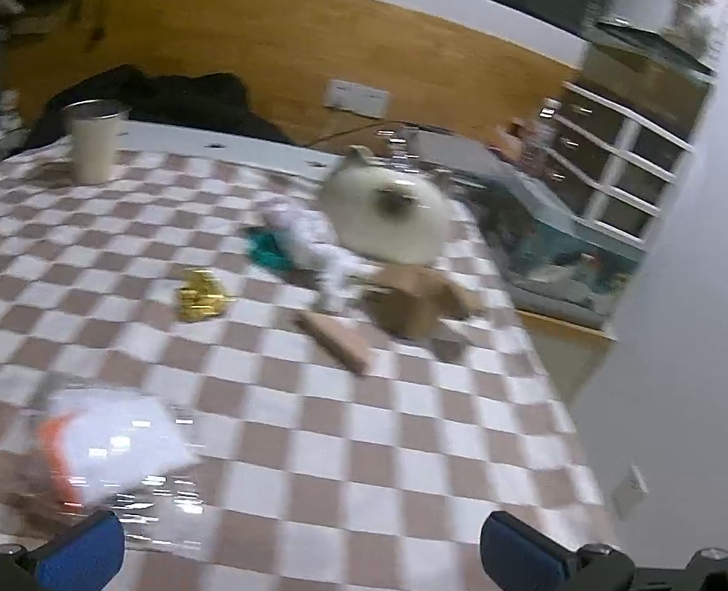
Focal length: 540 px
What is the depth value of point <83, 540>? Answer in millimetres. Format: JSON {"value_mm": 98}
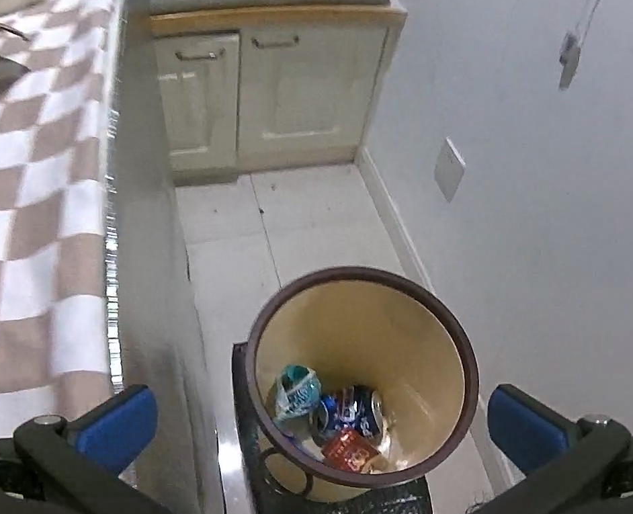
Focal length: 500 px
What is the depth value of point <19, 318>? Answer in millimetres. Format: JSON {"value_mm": 223}
